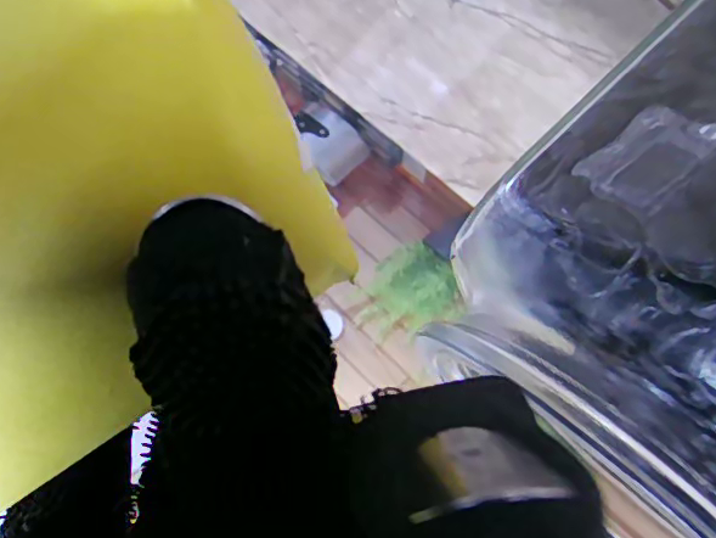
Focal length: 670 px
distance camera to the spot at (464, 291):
14.0 cm.
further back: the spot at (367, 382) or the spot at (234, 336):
The spot at (367, 382).
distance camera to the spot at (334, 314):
61.9 cm.
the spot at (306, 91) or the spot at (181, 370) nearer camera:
The spot at (181, 370).
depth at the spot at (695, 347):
10.5 cm.
